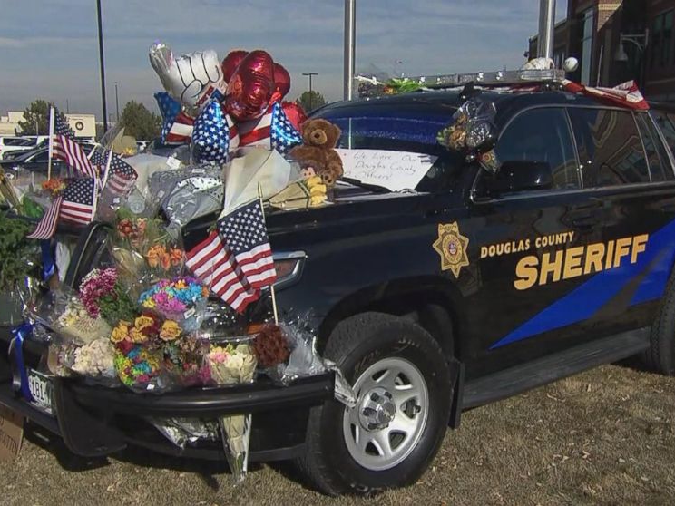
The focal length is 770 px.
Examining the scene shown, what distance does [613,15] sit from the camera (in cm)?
3206

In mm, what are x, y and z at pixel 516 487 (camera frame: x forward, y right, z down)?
(3659, 855, 1119)

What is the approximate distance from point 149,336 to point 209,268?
0.33 m

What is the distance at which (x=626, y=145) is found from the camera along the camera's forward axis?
487 centimetres

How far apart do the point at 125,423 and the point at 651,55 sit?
31424 millimetres

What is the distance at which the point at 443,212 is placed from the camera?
142 inches

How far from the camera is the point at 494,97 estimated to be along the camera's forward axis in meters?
4.20

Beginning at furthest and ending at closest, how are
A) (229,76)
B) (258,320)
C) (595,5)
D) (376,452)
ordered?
(595,5), (229,76), (376,452), (258,320)

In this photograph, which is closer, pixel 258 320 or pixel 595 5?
pixel 258 320

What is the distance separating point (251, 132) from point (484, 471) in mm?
2050

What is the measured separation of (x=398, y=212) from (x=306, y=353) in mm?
869

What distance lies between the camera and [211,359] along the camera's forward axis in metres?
2.77

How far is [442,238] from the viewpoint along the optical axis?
354 cm

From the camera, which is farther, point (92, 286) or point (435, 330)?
point (435, 330)

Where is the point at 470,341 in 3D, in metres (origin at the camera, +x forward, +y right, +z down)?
(3.80, 0.66, 0.44)

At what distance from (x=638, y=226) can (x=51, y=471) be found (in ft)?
11.8

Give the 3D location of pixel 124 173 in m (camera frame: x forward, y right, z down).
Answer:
(3.49, -0.96, -0.36)

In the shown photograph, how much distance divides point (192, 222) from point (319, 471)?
114 cm

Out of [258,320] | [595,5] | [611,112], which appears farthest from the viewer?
[595,5]

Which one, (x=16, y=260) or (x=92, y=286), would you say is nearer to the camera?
(x=92, y=286)

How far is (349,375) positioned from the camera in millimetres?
3129

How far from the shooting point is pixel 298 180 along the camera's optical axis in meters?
3.27

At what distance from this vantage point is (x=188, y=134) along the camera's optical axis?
13.6 ft
